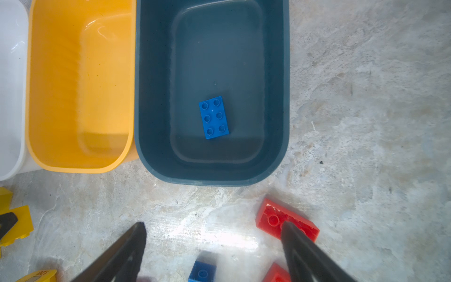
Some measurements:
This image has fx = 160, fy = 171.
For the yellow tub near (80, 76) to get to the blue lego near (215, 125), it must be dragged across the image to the right.
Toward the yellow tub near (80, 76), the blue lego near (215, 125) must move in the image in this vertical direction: up.
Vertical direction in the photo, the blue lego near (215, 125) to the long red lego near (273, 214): down.
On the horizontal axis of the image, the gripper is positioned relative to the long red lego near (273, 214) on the left.
